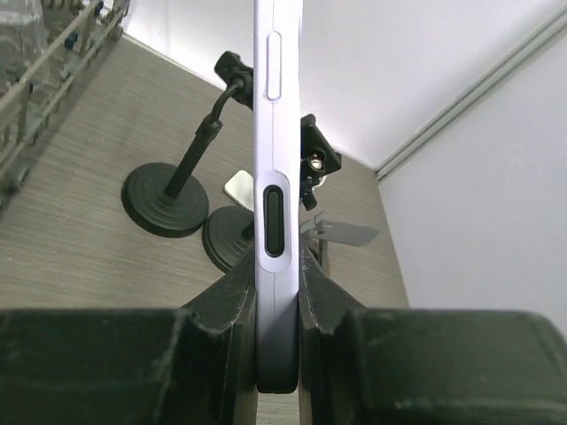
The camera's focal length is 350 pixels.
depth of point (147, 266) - 15.5in.
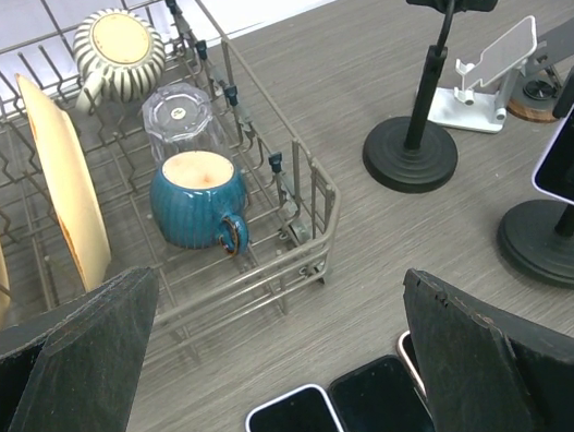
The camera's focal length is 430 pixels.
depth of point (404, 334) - 15.6in.
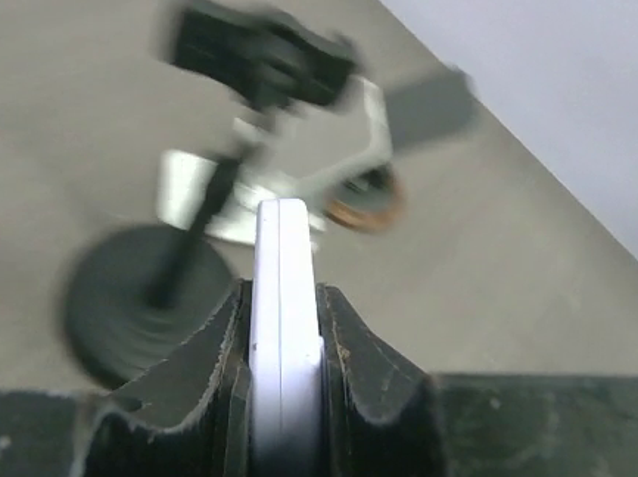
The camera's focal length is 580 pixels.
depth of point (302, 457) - 3.5in.
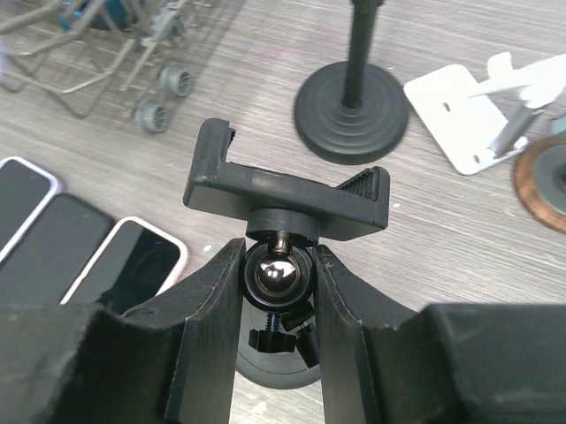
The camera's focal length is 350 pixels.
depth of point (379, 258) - 11.5in.
